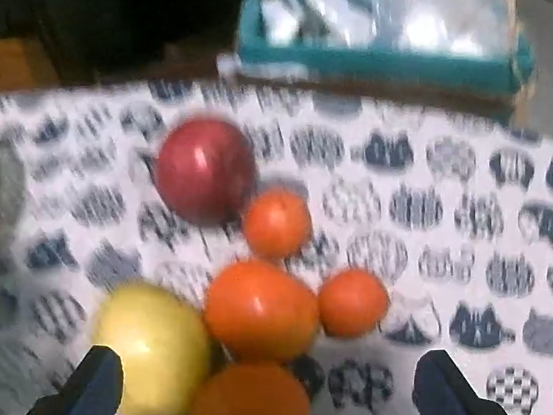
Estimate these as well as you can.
1. Does the width of the red apple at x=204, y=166 fall short of 10 cm? Yes or no?
Yes.
2. Looking from the large orange at x=251, y=411 in the image, is the red apple up or down?
Up.
